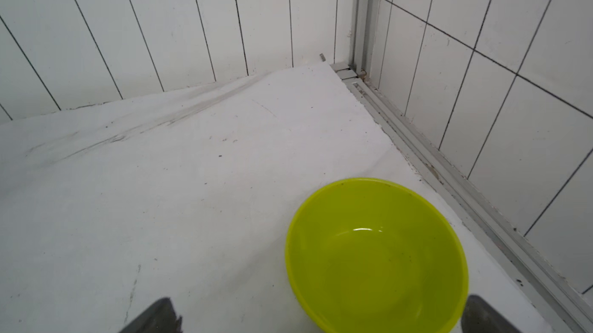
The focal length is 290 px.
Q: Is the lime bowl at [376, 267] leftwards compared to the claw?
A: no
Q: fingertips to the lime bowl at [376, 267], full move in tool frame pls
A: 1.8 inches to the right, 3.5 inches down, 3.9 inches forward
